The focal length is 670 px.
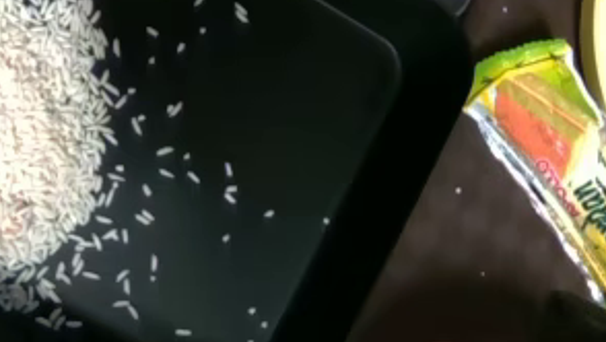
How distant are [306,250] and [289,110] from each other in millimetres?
58

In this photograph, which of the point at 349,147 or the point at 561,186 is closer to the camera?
the point at 349,147

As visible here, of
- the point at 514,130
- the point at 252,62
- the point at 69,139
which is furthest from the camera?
the point at 514,130

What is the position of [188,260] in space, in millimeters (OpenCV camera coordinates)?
(-46, 35, 269)

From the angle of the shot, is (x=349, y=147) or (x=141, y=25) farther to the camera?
(x=349, y=147)

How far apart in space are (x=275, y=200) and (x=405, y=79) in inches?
2.98

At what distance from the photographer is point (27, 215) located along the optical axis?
248mm

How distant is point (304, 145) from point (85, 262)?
0.325ft

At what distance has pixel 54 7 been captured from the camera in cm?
24.4

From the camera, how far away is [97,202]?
0.26 m

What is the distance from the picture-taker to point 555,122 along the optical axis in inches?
12.17

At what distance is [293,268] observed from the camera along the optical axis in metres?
0.28

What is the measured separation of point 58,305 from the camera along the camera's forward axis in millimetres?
255

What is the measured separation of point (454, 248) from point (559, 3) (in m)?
0.12

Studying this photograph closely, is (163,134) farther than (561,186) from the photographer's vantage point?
No

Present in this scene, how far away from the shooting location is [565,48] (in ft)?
0.98

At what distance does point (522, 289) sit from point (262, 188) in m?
0.13

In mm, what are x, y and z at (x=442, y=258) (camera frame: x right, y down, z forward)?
(59, 37, 304)

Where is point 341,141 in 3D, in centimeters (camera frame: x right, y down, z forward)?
(1.5, -1.3, 28.6)

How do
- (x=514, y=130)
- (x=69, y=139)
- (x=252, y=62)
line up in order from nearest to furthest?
(x=69, y=139) → (x=252, y=62) → (x=514, y=130)

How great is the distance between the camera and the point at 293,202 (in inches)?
11.08

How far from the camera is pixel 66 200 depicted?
252 millimetres

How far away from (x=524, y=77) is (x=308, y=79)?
0.314 ft
